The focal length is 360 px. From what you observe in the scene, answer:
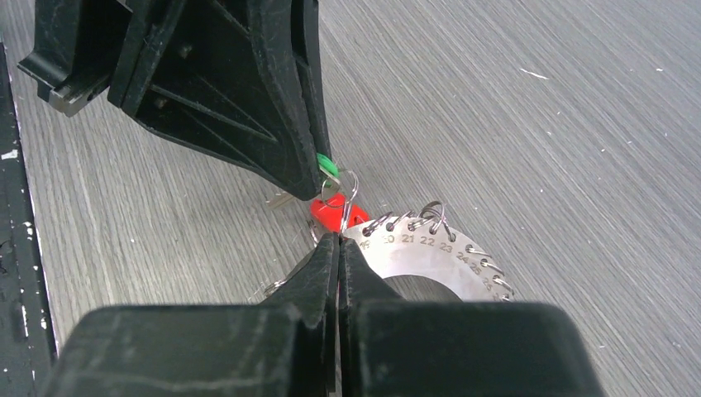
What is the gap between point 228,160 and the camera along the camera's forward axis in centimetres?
14.7

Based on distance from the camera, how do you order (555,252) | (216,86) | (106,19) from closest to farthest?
1. (106,19)
2. (216,86)
3. (555,252)

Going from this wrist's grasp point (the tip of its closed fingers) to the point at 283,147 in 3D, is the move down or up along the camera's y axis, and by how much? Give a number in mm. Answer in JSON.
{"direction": "up", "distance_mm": 40}

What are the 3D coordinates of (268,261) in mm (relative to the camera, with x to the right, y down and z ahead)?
(-46, 34, 209)

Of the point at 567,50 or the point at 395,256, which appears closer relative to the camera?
the point at 395,256

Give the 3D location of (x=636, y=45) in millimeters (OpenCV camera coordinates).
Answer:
(270, -147, 329)

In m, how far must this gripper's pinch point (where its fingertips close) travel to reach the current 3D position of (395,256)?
0.032

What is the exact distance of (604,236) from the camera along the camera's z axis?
9.37 inches

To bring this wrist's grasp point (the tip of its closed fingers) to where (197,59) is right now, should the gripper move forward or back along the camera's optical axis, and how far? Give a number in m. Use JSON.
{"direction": "back", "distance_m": 0.032}

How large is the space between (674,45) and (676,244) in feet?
0.709

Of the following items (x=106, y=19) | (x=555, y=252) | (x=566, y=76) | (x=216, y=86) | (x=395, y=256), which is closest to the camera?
(x=106, y=19)

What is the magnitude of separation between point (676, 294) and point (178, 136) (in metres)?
0.299

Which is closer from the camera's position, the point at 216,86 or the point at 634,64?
the point at 216,86

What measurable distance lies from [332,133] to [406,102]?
0.064 metres

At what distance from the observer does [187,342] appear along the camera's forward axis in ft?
0.105

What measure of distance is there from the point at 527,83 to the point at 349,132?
0.161m

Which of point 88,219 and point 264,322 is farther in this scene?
point 88,219

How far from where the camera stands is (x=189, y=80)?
121mm

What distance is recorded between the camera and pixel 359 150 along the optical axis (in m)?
0.249

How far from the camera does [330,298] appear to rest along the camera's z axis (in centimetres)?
8.4

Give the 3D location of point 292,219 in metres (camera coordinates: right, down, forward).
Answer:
(-0.033, 0.010, 0.222)

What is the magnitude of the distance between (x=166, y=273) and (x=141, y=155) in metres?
0.083

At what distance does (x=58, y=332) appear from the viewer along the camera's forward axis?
0.599ft

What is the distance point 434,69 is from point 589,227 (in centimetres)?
16.4

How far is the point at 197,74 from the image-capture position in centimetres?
12.3

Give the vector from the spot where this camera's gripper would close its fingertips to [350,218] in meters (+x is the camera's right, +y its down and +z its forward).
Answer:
(0.006, -0.009, 0.060)

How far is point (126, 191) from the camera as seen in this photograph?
22.0 cm
